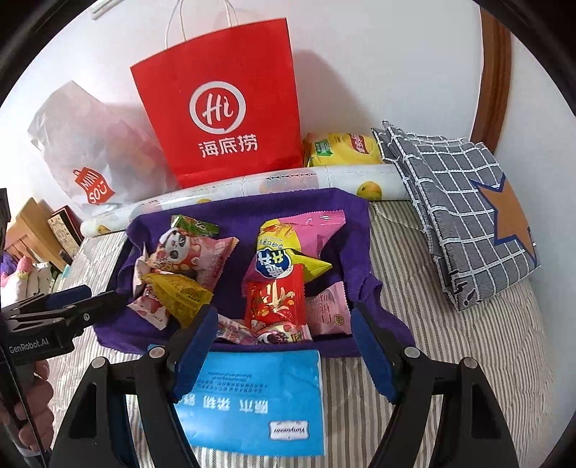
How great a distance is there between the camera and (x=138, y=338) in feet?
0.618

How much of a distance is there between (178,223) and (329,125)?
337 millimetres

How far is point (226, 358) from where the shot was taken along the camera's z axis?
152mm

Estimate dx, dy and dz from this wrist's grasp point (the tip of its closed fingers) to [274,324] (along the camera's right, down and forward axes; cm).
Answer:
(-0.9, 2.9, 6.1)

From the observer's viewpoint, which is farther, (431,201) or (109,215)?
(109,215)

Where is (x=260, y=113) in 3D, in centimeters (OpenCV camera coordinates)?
(-3.2, -18.6, 26.0)

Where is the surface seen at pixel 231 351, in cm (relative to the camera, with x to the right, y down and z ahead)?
(-4.4, 8.4, 16.9)

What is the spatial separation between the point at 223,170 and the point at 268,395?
0.322 meters

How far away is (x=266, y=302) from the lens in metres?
0.198

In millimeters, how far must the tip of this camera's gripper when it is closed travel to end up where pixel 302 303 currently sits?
62

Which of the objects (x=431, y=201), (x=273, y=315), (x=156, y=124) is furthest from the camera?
(x=156, y=124)

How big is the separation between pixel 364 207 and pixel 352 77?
26.5 centimetres

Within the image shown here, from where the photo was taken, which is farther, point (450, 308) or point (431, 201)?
point (431, 201)

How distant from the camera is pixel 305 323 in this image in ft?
0.608

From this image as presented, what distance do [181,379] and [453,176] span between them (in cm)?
41.6

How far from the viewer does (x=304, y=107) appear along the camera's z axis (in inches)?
14.23

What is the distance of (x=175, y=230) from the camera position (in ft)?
0.768

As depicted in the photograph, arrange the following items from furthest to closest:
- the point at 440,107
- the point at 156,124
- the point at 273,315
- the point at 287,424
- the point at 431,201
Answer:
the point at 440,107 > the point at 156,124 > the point at 431,201 > the point at 273,315 > the point at 287,424

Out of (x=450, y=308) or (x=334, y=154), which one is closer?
(x=450, y=308)

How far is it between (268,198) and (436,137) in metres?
0.349

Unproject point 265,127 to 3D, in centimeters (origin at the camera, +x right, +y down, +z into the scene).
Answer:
(-2.5, -17.2, 27.8)

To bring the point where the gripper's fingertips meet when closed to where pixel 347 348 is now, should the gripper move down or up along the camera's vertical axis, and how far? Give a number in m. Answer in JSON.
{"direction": "down", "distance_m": 0.047}

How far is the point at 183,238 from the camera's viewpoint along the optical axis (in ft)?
0.723

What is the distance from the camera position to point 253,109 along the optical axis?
0.256 meters

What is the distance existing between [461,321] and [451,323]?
0.053 feet

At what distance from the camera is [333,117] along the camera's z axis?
375mm

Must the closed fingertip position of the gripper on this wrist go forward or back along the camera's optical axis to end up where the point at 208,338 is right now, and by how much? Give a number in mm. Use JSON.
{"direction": "back", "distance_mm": 35}
